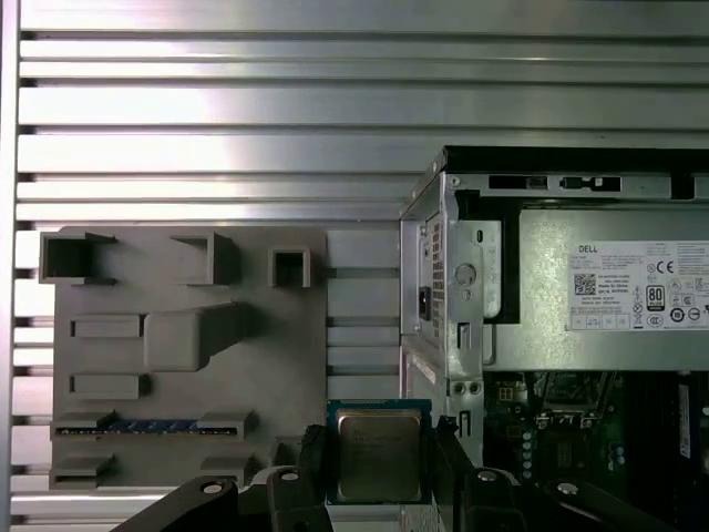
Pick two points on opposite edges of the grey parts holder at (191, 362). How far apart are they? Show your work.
True span ≈ 21.7 cm
Edge pixels: (55, 357), (325, 357)
Apparent span = 325 − 55 = 270 px
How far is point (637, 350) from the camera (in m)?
0.205
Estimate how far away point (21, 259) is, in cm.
36.0
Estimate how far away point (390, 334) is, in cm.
36.3
